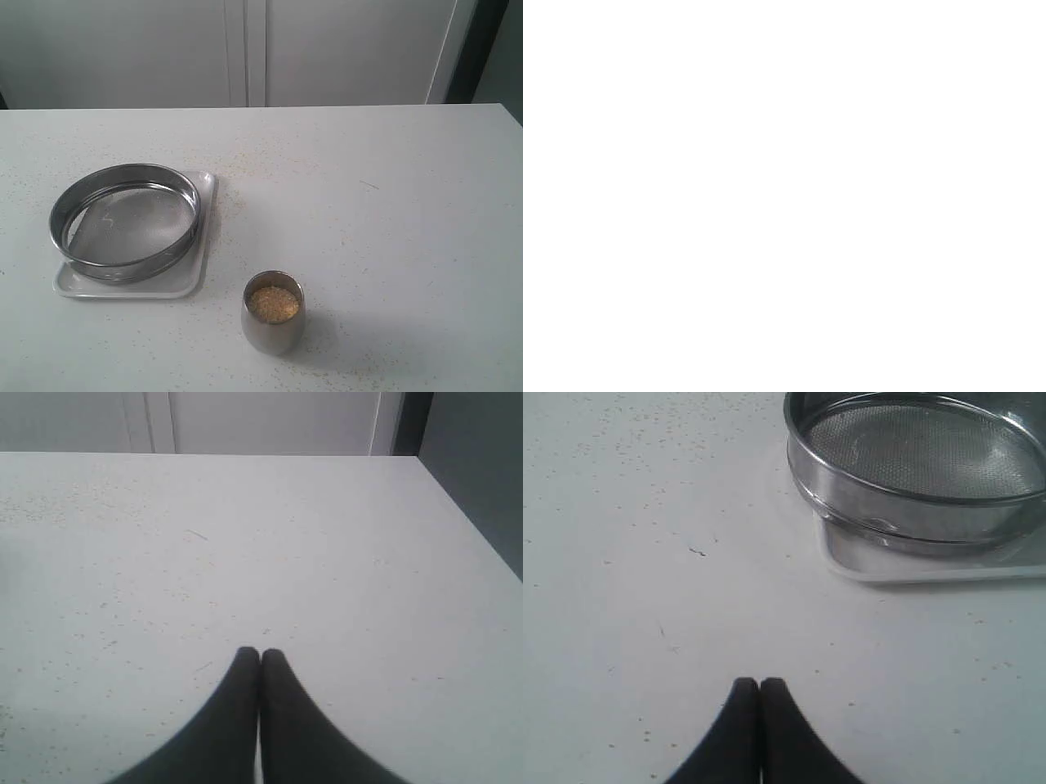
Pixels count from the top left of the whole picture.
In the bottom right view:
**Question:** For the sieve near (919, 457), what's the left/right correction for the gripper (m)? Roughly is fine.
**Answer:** Maybe 0.13 metres right.

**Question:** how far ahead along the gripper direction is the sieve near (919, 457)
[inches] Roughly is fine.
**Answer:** It's 10 inches.

